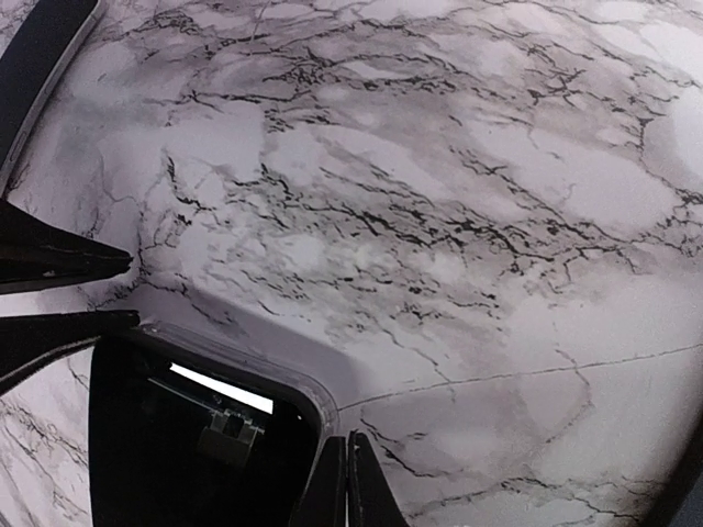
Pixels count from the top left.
Tell me the distance from the viewpoint to pixel (214, 290).
=> 11.8 cm
How far does the camera sit from pixel (516, 115)?
=> 10.4 cm
Could you work out the distance between pixel (214, 290) and pixel (467, 466)?
=> 9.6 cm
Estimate the distance from the camera to pixel (467, 466).
=> 9.7 cm
Need depth of pixel (242, 423) from the camera.
=> 9.8 cm
Pixel (491, 91): less than 4.8 cm from camera? Reply YES or NO.
=> NO
How much distance separates the camera from pixel (599, 268)?
=> 9.5 cm
